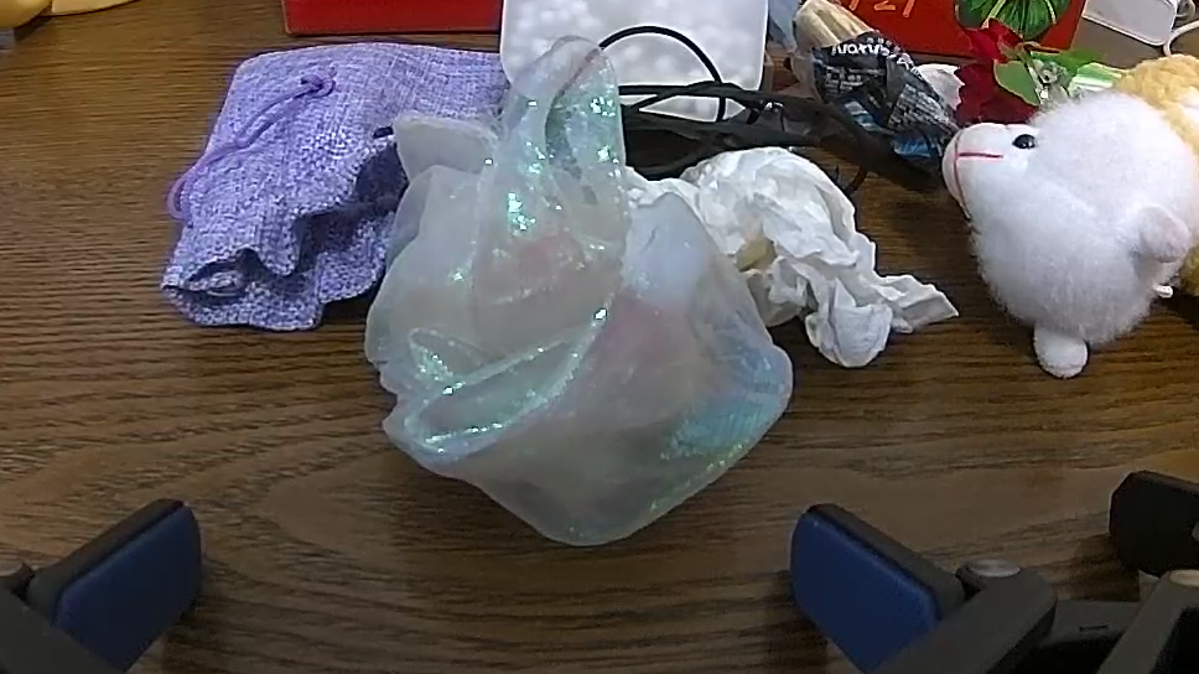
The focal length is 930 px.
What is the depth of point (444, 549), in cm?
16.6
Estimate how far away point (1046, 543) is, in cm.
16.3
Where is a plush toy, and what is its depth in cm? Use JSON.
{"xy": [1086, 205], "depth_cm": 19.3}
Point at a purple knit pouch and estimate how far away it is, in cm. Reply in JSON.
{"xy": [289, 200], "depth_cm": 20.6}
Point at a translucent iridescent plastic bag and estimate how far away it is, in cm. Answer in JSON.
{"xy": [570, 350], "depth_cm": 14.3}
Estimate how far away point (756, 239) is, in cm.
19.3
